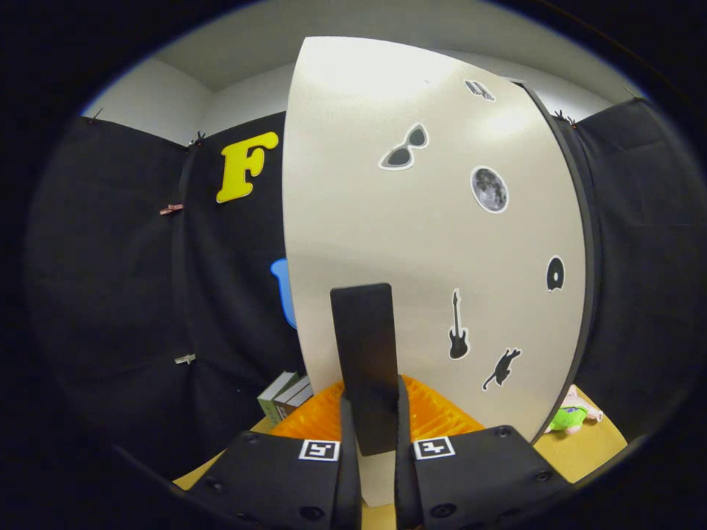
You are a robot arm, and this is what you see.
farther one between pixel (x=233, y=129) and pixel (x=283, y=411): pixel (x=233, y=129)
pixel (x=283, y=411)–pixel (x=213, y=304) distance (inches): 23.9
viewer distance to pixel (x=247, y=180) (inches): 33.0
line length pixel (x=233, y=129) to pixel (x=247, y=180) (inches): 15.5
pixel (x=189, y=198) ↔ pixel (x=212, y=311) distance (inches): 23.2
